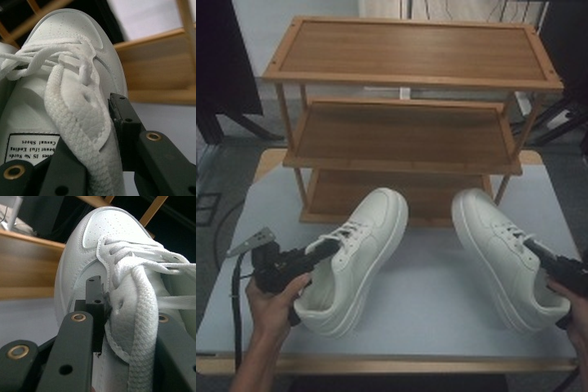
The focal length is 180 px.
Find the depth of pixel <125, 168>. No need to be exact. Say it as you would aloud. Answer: eight centimetres
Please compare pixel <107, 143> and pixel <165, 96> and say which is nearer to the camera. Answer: pixel <107, 143>
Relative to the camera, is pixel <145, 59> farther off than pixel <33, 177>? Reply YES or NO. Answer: YES
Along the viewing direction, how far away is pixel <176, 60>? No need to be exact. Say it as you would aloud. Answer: thirty-three centimetres
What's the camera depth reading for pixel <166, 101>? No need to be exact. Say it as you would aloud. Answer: twenty-six centimetres
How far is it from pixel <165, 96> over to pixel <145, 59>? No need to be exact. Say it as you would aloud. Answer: fourteen centimetres
